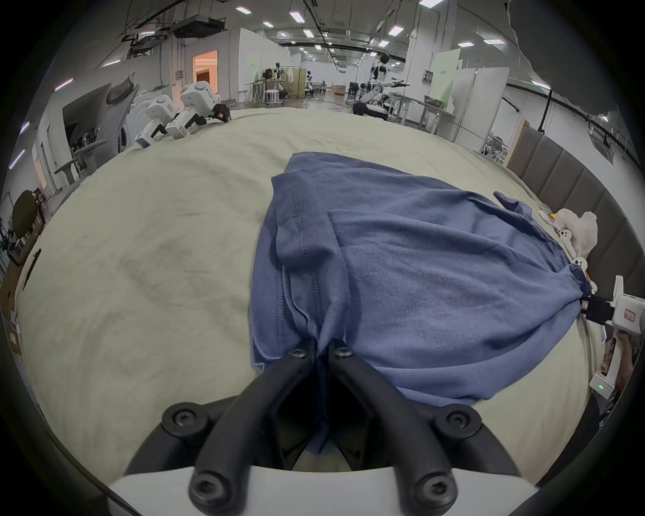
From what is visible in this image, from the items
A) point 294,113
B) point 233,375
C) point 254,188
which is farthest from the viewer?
point 294,113

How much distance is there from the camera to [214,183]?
196 mm

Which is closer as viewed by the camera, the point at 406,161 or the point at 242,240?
the point at 242,240

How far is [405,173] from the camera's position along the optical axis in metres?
0.244

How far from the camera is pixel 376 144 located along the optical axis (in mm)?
355

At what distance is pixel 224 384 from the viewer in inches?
3.05

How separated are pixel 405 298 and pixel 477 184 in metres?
0.422

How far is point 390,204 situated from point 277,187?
0.116m

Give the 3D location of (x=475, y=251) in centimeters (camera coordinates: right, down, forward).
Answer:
(15.2, -0.7, 15.0)

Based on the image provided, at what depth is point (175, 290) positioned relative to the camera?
0.107m

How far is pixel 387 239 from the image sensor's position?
151 mm

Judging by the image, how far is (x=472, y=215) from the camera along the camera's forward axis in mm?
197

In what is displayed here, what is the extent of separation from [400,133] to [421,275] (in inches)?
24.28

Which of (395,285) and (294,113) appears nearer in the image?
(395,285)

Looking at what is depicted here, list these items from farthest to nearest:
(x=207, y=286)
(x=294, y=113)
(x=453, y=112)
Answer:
(x=453, y=112) > (x=294, y=113) > (x=207, y=286)

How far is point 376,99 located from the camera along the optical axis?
2889mm

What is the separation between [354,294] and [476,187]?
1.332 feet

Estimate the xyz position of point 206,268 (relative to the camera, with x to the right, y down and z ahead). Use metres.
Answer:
(-0.084, 0.007, 0.121)

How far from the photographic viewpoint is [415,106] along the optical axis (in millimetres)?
3088

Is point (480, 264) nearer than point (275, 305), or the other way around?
point (275, 305)

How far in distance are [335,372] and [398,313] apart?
0.061 meters

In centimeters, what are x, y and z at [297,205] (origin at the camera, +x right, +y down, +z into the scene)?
(-2.1, -4.4, 15.2)

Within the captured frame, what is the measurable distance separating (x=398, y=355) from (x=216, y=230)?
0.544 ft
